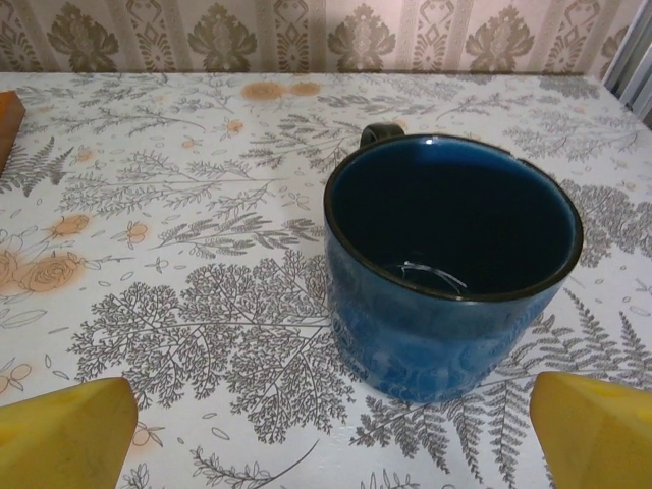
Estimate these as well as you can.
What is the distance between the camera and point column 98, row 456?
A. 12.9 centimetres
B. 7.9 centimetres
B. 7.9 centimetres
What is the distance between the camera and point column 567, row 363?
A. 19.0 centimetres
B. 32.3 centimetres
A. 19.0 centimetres
What is the distance between the camera and point column 537, row 268?
A. 14.8 centimetres
B. 22.1 centimetres
A. 14.8 centimetres
What is the distance between the camera and point column 3, row 208?
A. 76.3 centimetres
B. 44.8 centimetres
C. 26.3 centimetres
D. 129.9 centimetres
C. 26.3 centimetres
What is the distance between the camera and point column 223, row 400?
A. 17.7 centimetres
B. 8.2 centimetres
A. 17.7 centimetres
What is the distance between the camera and point column 560, row 209?
A. 6.9 centimetres
B. 14.0 centimetres
B. 14.0 centimetres
